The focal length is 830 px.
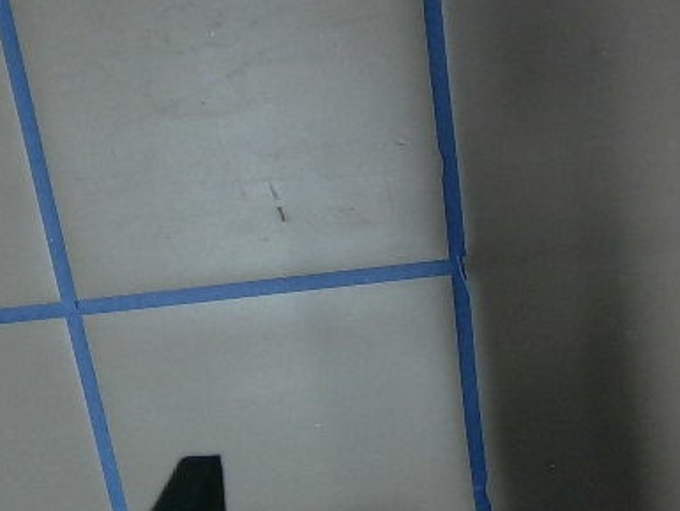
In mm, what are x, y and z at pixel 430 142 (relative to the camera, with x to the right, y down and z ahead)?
(52, -65, 473)

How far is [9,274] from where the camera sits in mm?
524

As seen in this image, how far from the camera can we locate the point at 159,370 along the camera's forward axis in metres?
0.538

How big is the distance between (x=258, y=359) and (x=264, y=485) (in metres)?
0.091

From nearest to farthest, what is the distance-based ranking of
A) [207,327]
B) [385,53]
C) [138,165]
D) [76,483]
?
[385,53] < [138,165] < [207,327] < [76,483]

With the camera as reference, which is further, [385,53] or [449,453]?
[449,453]

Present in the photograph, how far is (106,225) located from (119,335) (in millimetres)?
72

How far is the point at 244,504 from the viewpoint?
0.566 m

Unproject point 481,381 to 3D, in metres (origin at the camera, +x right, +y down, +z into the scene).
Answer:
(0.089, 0.079, 0.521)

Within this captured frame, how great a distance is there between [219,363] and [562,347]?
0.215 metres

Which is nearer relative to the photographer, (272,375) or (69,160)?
(69,160)

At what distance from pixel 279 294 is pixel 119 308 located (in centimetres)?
10.1

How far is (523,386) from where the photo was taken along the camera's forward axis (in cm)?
52.0

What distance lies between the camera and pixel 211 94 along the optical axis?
475 millimetres

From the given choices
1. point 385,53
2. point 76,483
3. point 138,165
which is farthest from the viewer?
point 76,483

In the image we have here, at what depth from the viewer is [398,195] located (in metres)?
0.486

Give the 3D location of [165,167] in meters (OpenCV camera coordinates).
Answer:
(-0.102, -0.052, 0.492)

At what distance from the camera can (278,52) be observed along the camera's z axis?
46.3cm

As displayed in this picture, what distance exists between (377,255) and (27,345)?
23.0 centimetres

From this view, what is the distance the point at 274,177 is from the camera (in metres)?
0.488

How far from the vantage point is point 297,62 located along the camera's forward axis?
464 mm

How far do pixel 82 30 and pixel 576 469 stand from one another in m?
0.405

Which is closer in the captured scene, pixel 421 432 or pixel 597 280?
pixel 597 280
